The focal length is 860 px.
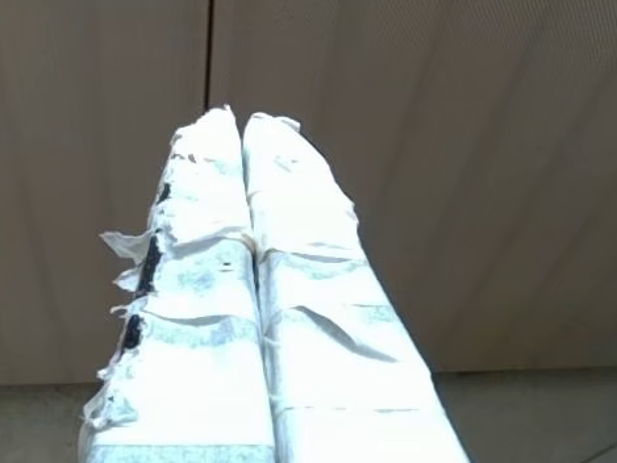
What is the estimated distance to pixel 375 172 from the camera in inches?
19.10

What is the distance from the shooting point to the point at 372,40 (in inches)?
15.48

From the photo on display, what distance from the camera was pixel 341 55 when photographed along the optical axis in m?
0.399

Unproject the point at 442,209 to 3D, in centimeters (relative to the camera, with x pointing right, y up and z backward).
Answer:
(7.8, 1.3, -53.1)

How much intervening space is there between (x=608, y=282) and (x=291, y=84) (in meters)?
0.332

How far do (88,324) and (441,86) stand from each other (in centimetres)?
31.7

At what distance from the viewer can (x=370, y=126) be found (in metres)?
0.448

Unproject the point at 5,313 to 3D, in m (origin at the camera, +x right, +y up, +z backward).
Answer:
(-0.213, -0.059, -0.581)

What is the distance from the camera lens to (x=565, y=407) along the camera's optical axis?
81.2 cm

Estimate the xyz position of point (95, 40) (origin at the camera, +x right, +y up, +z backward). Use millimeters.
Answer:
(-94, 84, -366)

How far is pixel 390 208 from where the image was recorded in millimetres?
520

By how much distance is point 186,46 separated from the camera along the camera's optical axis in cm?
37.8

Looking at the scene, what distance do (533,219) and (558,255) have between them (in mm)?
58

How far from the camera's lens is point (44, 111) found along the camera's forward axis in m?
0.401

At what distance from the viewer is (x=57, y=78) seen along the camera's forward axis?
0.382 meters

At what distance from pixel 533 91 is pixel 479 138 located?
41 millimetres

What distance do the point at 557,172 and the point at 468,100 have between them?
0.095 meters
